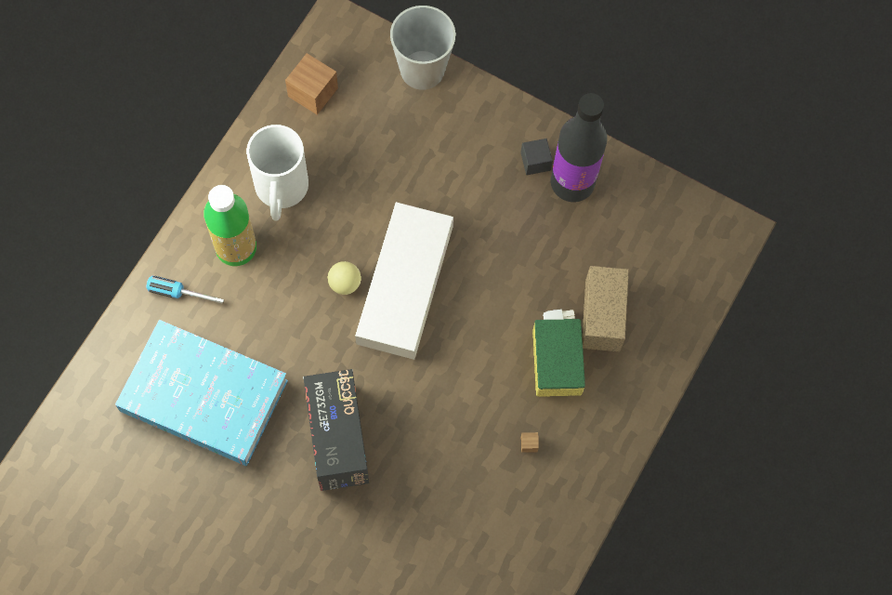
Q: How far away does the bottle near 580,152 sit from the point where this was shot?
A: Close to 1.96 m.
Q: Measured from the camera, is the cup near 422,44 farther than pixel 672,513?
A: No
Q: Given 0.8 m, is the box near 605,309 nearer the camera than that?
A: No
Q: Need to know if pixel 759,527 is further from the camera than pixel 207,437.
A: Yes
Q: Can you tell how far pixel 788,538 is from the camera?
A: The camera is 2.82 m from pixel 788,538.
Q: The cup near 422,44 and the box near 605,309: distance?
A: About 0.46 m, straight-line.
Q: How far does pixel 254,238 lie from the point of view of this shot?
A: About 2.03 m.
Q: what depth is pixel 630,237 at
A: Maybe 2.08 m.
